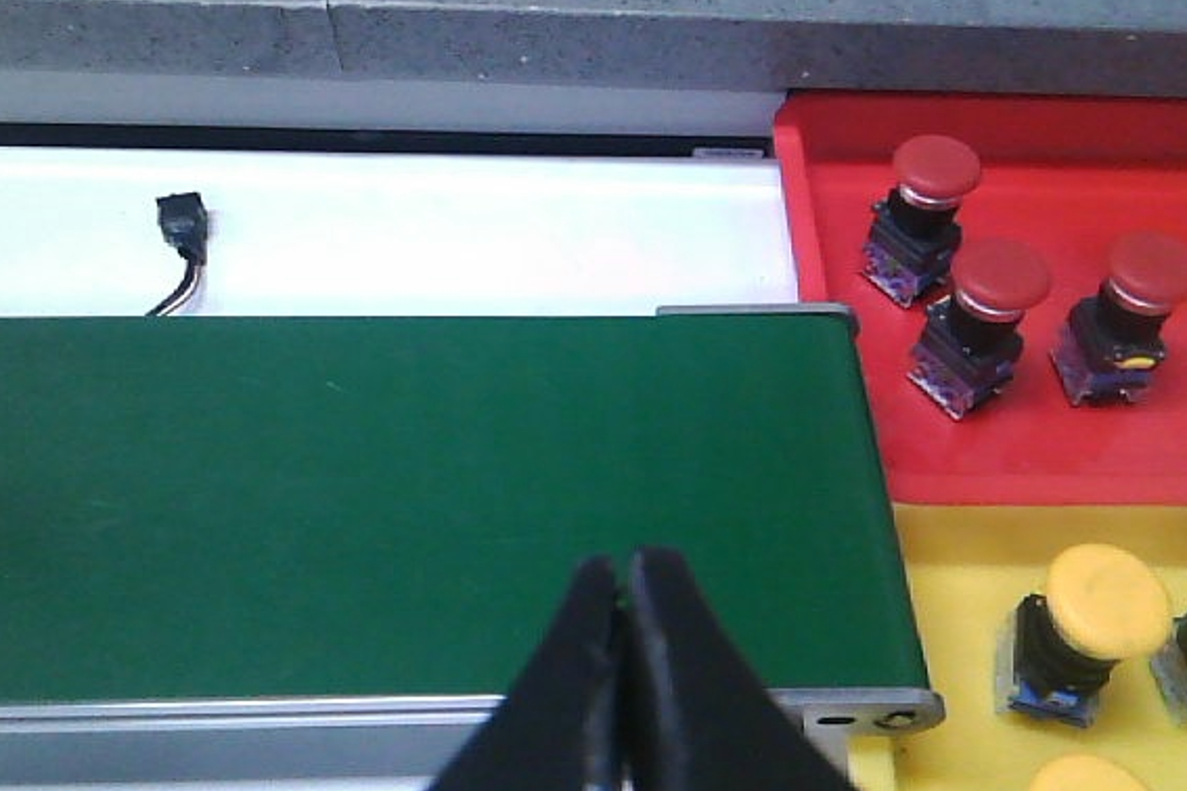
the location of the red button at (x=1001, y=277) relative to the red tray at (x=1081, y=168), in camera left/right, up/down, forward/back: 3.8in to the left, 2.7in down and 6.0in back
Shifting the red-capped button at (x=936, y=168) onto where the red button at (x=1001, y=277) is means going, along the camera's axes, 0.5in to the right, 2.0in down and 1.6in back.
